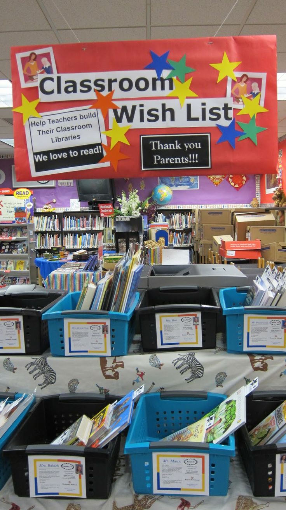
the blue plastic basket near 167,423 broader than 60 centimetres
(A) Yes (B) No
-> B
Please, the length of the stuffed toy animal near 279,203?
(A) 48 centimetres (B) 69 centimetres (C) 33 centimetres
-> C
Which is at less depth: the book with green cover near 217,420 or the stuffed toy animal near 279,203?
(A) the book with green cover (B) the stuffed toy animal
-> A
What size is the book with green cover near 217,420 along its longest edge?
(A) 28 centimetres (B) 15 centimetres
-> A
